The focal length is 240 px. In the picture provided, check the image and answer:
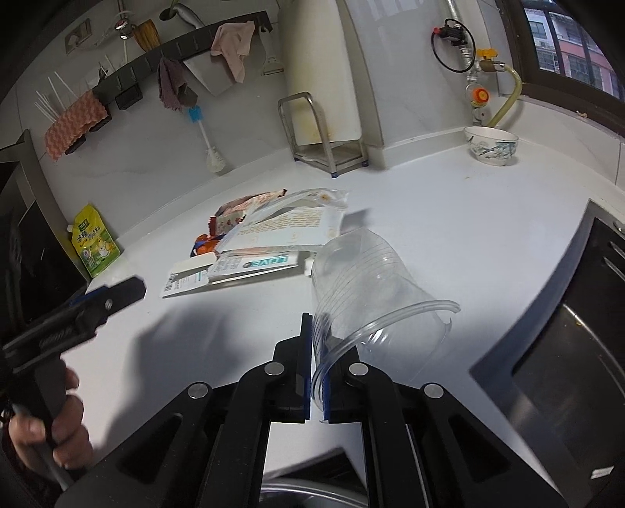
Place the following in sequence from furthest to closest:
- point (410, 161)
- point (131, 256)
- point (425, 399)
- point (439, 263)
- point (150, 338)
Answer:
1. point (131, 256)
2. point (410, 161)
3. point (150, 338)
4. point (439, 263)
5. point (425, 399)

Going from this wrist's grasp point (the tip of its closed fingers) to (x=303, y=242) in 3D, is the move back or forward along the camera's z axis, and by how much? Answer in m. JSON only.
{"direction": "forward", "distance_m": 0.074}

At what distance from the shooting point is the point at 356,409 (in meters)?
0.068

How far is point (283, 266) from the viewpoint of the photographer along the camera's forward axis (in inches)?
9.13

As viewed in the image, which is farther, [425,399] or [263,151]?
[263,151]

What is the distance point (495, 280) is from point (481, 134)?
1.237ft

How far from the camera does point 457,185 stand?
0.304 metres

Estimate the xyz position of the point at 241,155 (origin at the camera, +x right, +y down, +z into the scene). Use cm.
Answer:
(-17.8, -27.5, 53.2)

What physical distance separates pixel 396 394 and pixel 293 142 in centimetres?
59.9

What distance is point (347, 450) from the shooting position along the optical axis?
0.114 meters

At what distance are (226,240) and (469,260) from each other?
0.265 metres

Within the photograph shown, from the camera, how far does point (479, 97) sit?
31.0 cm

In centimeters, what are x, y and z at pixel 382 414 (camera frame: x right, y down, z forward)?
(2.0, 4.2, 5.8)

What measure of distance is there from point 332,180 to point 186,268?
285 mm

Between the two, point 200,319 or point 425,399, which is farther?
point 200,319

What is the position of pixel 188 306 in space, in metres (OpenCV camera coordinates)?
(-0.148, 0.047, 0.255)

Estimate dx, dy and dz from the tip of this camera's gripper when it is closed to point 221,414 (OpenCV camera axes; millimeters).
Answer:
(-32, 12, -64)

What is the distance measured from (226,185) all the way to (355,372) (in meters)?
0.581

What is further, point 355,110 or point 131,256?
point 131,256

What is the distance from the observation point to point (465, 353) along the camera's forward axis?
0.449 feet

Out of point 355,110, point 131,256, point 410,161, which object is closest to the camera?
point 355,110

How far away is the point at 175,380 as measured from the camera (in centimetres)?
18.0

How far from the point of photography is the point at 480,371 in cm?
12.3

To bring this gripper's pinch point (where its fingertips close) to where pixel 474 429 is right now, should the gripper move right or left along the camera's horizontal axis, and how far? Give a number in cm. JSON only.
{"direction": "right", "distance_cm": 4.6}

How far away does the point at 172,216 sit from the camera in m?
0.531

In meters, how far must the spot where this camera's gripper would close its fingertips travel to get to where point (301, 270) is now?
0.126

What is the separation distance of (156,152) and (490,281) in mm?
660
